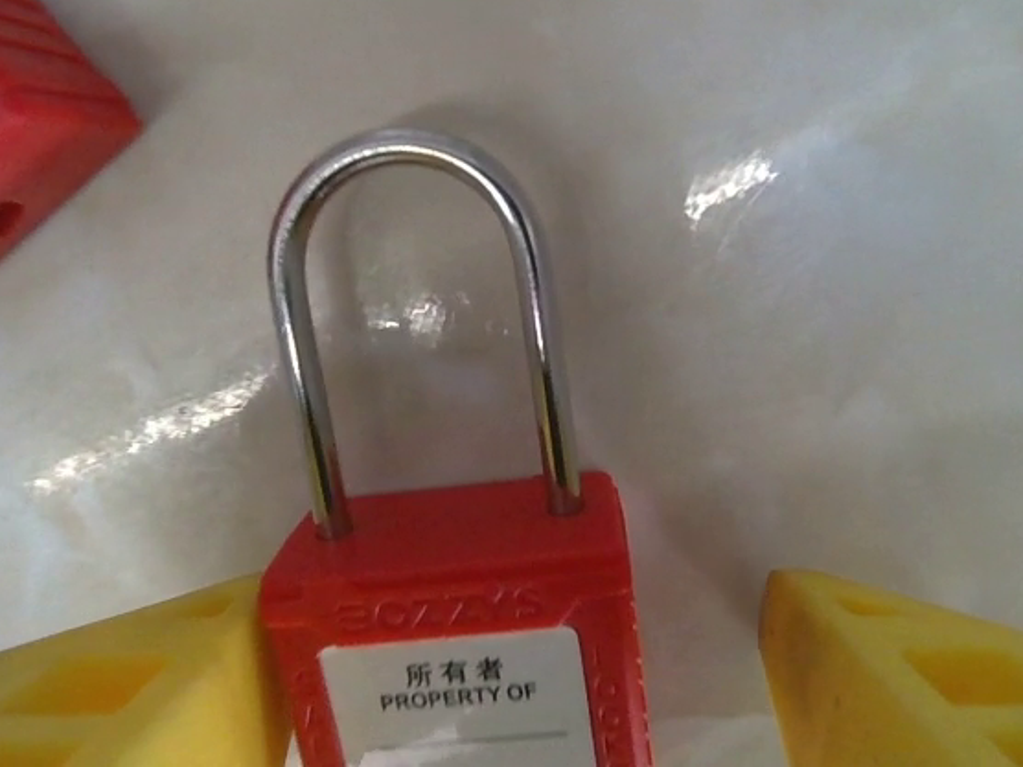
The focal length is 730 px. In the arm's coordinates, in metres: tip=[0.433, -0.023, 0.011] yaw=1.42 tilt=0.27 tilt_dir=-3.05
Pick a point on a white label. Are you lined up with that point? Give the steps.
White label: pixel (475, 701)
Where the gripper would land: (535, 606)
Offset right in the image ≈ -0.005 m
Offset up in the image ≈ -0.001 m
Image right, in the arm's axes = (cos(yaw), sin(yaw)) = (cos(1.42), sin(1.42)) = (0.150, 0.989)
Image up, in the arm's axes = (-sin(yaw), cos(yaw)) = (-0.989, 0.150)
Move = offset right × image right + offset up × image up = -0.005 × (0.150, 0.989) + (-0.001) × (-0.989, 0.150) = (0.000, -0.005) m
New position = tip + move = (0.433, -0.023) + (0.000, -0.005) = (0.433, -0.028) m
Length of the move = √(0.000² + (-0.005)²) = 0.005 m
Lined up (within 0.02 m)? 0.005 < 0.02, so yes
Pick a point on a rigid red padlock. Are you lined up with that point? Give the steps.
Rigid red padlock: pixel (449, 628)
Where the gripper would land: (535, 606)
Offset right in the image ≈ -0.008 m
Offset up in the image ≈ 0.008 m (measured in the arm's xy plane; from this camera angle, the point appears below the landing spot)
Image right, in the arm's axes = (cos(yaw), sin(yaw)) = (cos(1.42), sin(1.42)) = (0.150, 0.989)
Image up, in the arm's axes = (-sin(yaw), cos(yaw)) = (-0.989, 0.150)
Move = offset right × image right + offset up × image up = -0.008 × (0.150, 0.989) + 0.008 × (-0.989, 0.150) = (-0.009, -0.007) m
New position = tip + move = (0.433, -0.023) + (-0.009, -0.007) = (0.424, -0.030) m
Length of the move = √((-0.009)² + (-0.007)²) = 0.011 m
Lined up (within 0.02 m)? 0.011 < 0.02, so yes
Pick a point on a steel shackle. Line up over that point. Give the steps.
Steel shackle: pixel (376, 149)
Where the gripper would land: (535, 606)
Offset right in the image ≈ -0.016 m
Offset up in the image ≈ 0.057 m
Image right, in the arm's axes = (cos(yaw), sin(yaw)) = (cos(1.42), sin(1.42)) = (0.150, 0.989)
Image up, in the arm's axes = (-sin(yaw), cos(yaw)) = (-0.989, 0.150)
Move = offset right × image right + offset up × image up = -0.016 × (0.150, 0.989) + 0.057 × (-0.989, 0.150) = (-0.059, -0.007) m
New position = tip + move = (0.433, -0.023) + (-0.059, -0.007) = (0.374, -0.030) m
Length of the move = √((-0.059)² + (-0.007)²) = 0.059 m
Lined up before the move (within 0.02 m)? 0.059 ≥ 0.02, so no
